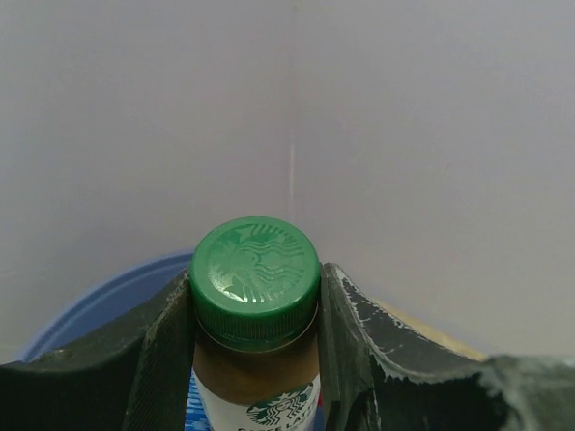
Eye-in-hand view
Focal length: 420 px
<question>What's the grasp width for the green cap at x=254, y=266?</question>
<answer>0.036 meters</answer>
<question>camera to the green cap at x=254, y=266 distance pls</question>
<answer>0.124 meters</answer>
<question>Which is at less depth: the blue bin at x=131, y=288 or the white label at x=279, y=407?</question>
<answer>The white label</answer>
